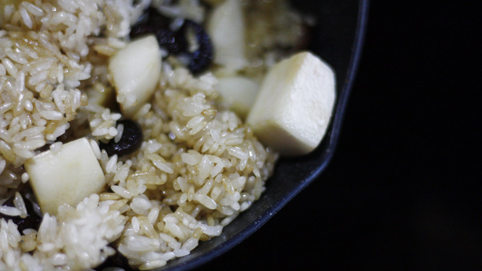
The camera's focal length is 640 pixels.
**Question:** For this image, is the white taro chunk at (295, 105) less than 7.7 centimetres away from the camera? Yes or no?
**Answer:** No.

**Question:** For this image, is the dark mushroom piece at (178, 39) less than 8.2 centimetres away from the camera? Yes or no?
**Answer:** No.

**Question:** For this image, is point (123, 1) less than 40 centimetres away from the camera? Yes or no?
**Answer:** Yes.

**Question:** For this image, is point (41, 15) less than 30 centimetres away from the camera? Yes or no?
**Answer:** Yes.

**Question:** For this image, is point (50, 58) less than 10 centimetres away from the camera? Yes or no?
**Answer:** No.

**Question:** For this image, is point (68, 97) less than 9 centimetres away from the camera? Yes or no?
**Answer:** No.

